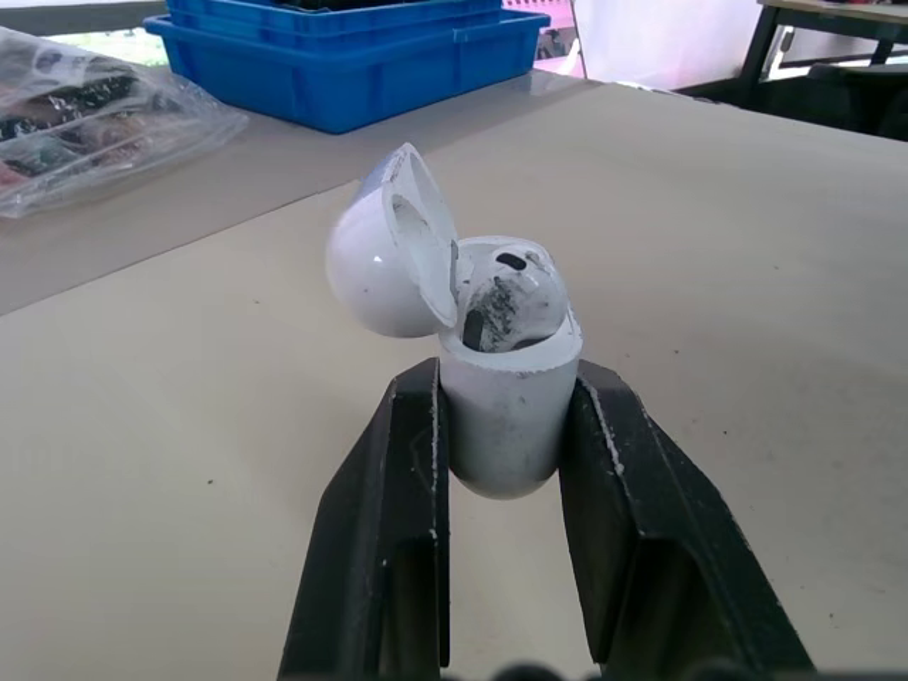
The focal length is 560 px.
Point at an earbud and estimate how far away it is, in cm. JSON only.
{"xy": [515, 294], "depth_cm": 7.3}
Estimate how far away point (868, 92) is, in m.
1.035
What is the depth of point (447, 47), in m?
0.505
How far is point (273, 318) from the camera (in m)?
0.235
